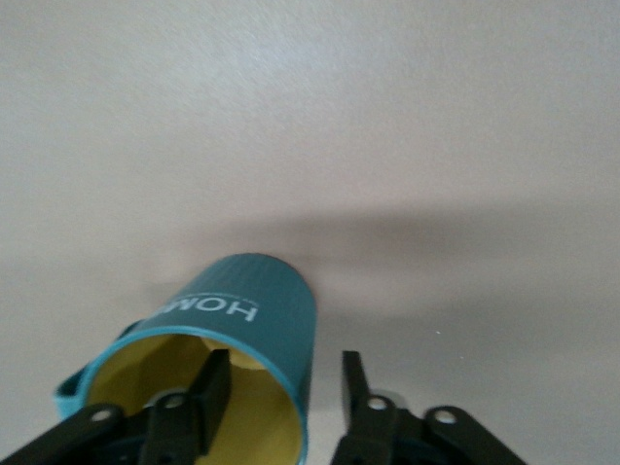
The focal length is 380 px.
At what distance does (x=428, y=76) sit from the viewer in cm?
18.6

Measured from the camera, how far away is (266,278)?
0.181m

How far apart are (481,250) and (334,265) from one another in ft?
0.264

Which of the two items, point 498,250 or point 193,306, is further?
point 498,250

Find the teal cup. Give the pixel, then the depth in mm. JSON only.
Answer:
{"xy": [247, 325], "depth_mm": 139}

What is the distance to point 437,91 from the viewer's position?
0.187m

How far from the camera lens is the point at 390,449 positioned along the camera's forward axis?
91mm

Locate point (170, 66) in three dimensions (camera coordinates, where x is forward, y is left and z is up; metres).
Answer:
(0.195, 0.072, 0.086)

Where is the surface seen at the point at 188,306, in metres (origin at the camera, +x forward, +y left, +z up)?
(0.143, 0.046, -0.028)

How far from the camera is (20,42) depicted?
198 millimetres

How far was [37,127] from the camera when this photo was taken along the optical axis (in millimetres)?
208

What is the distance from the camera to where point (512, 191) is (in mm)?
195

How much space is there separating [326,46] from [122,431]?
0.592ft

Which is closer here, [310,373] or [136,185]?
[310,373]

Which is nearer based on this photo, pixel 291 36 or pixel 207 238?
pixel 291 36

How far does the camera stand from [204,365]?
14.3 cm

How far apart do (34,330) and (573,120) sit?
33.3 cm

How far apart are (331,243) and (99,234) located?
13.5cm
